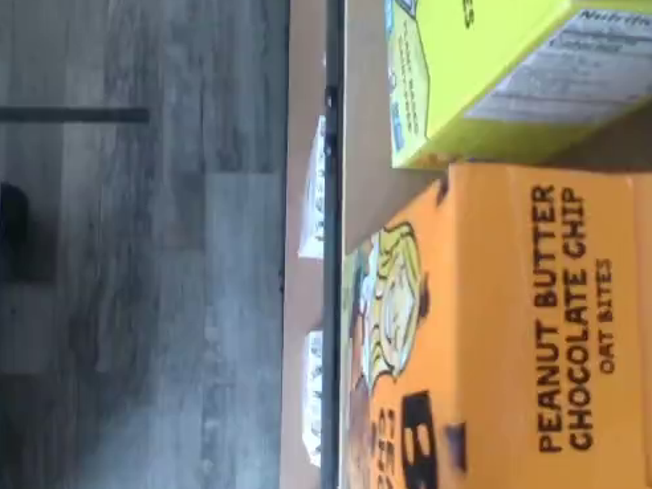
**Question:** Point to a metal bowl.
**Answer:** There isn't a metal bowl in this view.

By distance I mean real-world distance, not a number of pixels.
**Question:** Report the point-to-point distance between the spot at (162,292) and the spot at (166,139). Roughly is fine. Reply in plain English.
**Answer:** The distance is about 0.19 m.

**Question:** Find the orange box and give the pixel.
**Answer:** (530,367)

